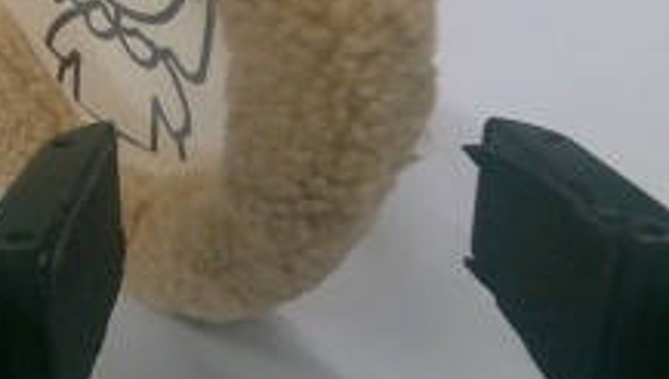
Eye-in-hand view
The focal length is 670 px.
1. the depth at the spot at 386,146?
10.1 centimetres
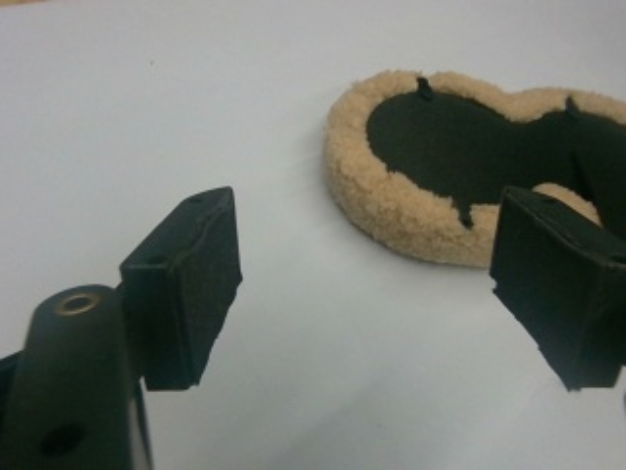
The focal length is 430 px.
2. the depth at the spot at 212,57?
29.6 centimetres
